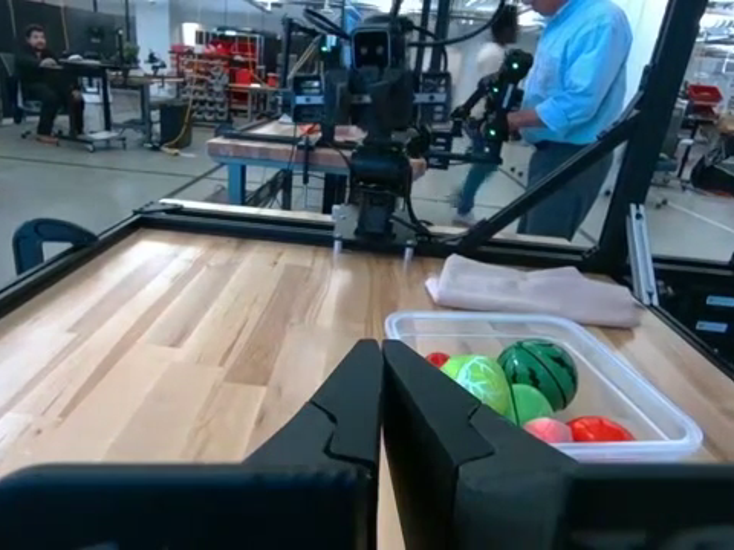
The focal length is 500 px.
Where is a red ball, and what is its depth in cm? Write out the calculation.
Position in the image: (592, 428)
Opposite edges: (571, 429), (624, 429)
Size in pixels = 624 - 571 = 53 px
True size: about 3.3 cm
Depth = focal length * true size / size in pixels = 500 * 3.3 / 53 = 31.1 cm
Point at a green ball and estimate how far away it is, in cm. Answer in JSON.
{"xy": [534, 359], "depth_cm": 37.6}
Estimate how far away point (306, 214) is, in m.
0.862
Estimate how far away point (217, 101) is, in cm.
464.7
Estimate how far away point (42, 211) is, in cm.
323.5
